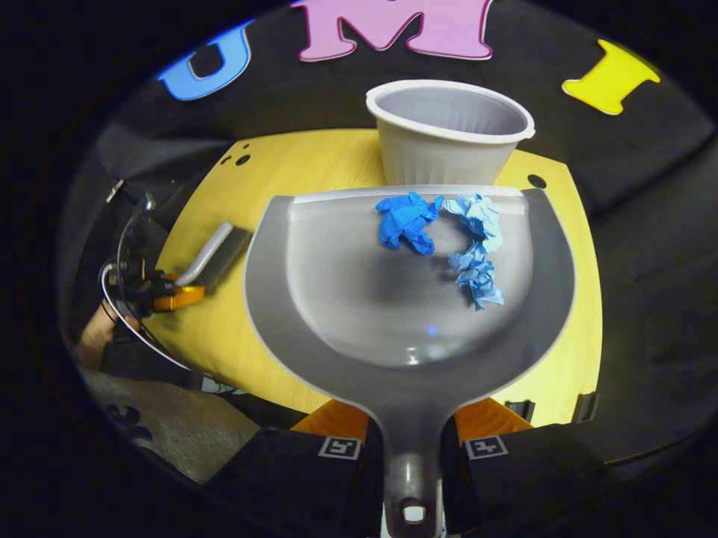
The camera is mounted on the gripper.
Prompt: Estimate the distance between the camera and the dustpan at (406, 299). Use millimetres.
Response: 155mm

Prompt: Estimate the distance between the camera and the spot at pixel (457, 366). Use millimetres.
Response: 123mm

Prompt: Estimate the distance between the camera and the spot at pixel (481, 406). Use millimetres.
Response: 84mm

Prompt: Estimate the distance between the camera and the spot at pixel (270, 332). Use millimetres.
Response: 127mm

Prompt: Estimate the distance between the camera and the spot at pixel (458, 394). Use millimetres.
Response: 95mm

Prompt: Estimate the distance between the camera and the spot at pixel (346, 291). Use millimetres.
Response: 166mm

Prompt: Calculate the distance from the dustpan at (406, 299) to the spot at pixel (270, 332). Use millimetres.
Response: 90mm

